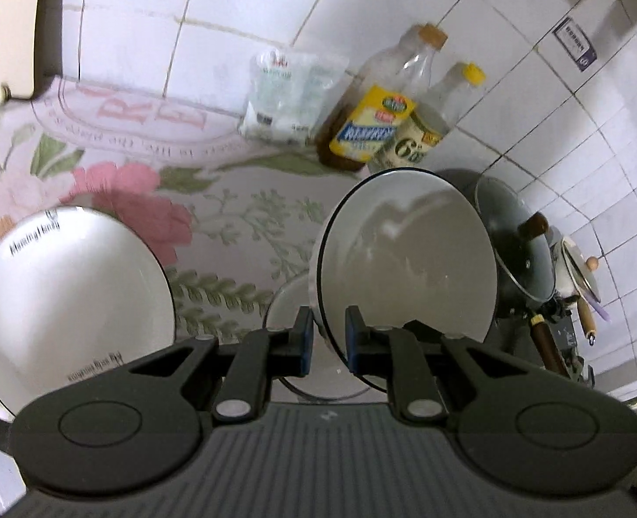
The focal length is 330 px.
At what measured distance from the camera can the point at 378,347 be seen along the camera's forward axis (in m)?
0.095

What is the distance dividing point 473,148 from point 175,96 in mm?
528

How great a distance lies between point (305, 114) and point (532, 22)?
370mm

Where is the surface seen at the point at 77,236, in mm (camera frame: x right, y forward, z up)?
(-226, 246, 17)

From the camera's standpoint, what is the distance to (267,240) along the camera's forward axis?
386mm

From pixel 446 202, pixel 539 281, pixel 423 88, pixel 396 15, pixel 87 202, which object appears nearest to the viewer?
pixel 446 202

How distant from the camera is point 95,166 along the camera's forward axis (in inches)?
12.33

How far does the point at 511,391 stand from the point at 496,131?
584 millimetres

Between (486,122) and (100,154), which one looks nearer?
(100,154)

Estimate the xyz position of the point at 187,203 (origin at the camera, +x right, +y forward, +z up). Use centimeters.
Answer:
(-15.2, 35.6, 6.3)

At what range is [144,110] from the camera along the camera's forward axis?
1.231ft

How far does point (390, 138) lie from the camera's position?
1.574 feet

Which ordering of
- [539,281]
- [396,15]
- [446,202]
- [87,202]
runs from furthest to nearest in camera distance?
[539,281] → [396,15] → [87,202] → [446,202]

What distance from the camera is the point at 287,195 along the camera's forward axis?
1.408ft

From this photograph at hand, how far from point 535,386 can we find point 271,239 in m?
0.350

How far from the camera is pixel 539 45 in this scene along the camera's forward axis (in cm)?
32.9

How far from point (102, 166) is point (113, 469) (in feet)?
1.261

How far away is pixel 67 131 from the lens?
1.003ft

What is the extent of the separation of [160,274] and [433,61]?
17.11 inches

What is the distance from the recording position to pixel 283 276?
376mm

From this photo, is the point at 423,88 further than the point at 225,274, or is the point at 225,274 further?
the point at 423,88

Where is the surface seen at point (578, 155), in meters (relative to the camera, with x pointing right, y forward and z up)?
(0.598, 0.549, 0.227)

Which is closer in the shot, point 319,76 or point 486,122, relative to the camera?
point 319,76
